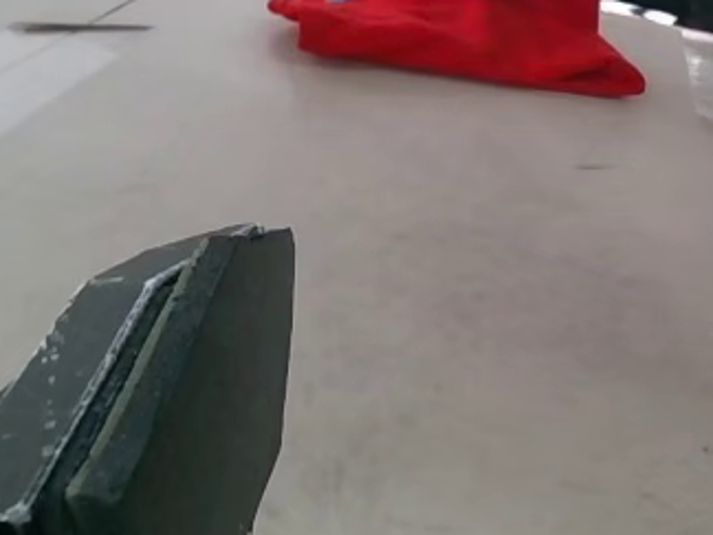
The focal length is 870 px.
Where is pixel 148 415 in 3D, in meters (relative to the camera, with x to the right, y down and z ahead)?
(-0.015, 0.011, 0.067)

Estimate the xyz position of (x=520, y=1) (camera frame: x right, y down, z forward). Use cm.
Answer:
(10.0, -16.4, 51.5)

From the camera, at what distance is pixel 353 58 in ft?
1.59

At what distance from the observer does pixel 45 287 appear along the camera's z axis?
0.30 m

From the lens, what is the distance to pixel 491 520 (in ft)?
0.77

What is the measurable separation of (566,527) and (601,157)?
24.2 centimetres

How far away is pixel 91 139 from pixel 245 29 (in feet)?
0.52

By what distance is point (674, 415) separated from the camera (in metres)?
0.28

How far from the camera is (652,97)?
50.7cm

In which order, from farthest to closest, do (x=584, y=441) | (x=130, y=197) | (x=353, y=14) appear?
(x=353, y=14), (x=130, y=197), (x=584, y=441)

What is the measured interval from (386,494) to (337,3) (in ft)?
1.10

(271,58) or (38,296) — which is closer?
(38,296)

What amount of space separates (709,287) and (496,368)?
0.11 meters

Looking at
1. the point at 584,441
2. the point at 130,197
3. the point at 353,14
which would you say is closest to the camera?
the point at 584,441

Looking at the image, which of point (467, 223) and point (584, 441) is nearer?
point (584, 441)

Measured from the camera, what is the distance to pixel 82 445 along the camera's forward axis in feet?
0.21

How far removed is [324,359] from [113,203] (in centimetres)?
11.4

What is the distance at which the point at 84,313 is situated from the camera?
77mm

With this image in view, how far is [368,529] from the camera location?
23.0 centimetres

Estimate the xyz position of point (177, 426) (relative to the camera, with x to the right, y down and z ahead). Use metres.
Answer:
(-0.013, 0.012, 0.070)

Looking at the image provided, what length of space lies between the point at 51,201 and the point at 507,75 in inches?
10.41

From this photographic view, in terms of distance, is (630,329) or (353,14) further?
(353,14)

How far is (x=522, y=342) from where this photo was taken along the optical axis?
29.9cm
